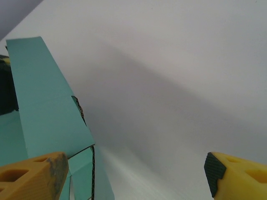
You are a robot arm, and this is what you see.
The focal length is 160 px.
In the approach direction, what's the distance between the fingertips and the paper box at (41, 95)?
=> roughly 6.2 cm
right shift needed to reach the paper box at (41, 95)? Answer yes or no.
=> no
